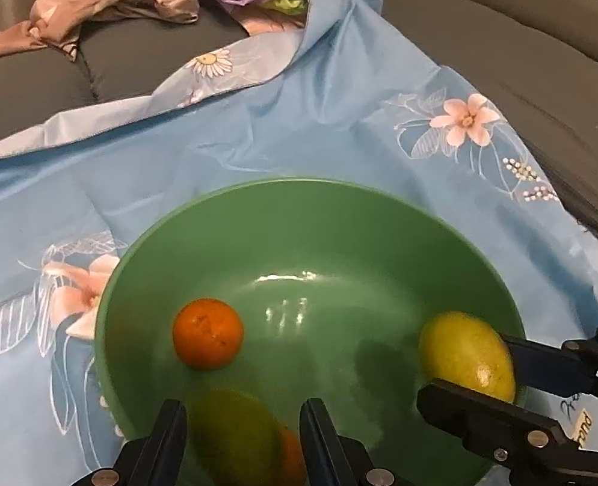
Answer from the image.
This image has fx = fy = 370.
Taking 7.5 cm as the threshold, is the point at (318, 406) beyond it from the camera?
Yes.
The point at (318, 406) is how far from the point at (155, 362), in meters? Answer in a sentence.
The distance separating the point at (155, 362) and the point at (318, 406) is roughly 0.118 m.
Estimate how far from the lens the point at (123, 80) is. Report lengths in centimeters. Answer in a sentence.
The distance from the camera to the point at (123, 80) is 45.3 cm.
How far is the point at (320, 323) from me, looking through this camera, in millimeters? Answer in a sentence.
Along the camera's viewing axis, the point at (320, 323) is 244 mm out.
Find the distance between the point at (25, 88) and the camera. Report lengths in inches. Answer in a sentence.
From the viewpoint of this photo, the point at (25, 88) is 14.6 in away.
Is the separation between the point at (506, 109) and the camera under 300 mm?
No.
